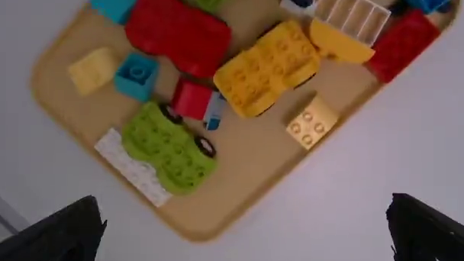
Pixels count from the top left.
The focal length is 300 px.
L/R of the pale yellow block located at [312, 122] w.r.t. gripper:
right
the red block located at [404, 44] approach depth from fingertips:
0.201 m
the red block located at [404, 44] offset from gripper (L/R):
right by 0.148 m
